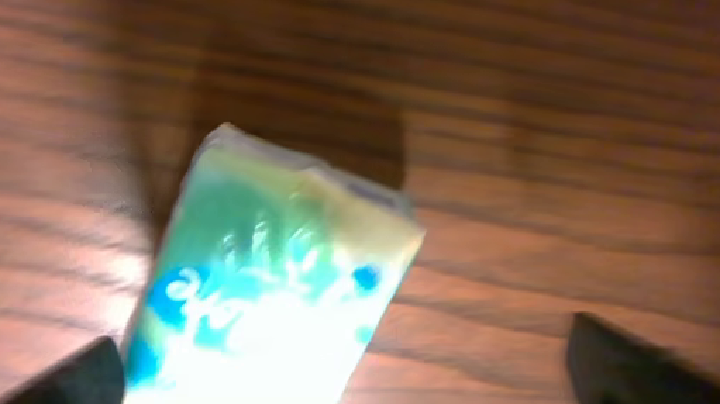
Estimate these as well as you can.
- point column 374, row 200 distance to camera: 9.8 cm
- point column 578, row 171 vs point column 561, row 382 farther: point column 561, row 382
- point column 276, row 247 distance to camera: 9.1 cm
- point column 252, row 49 distance to camera: 10.6 cm
- dist point column 700, row 327 to point column 374, row 200: 13.0 cm
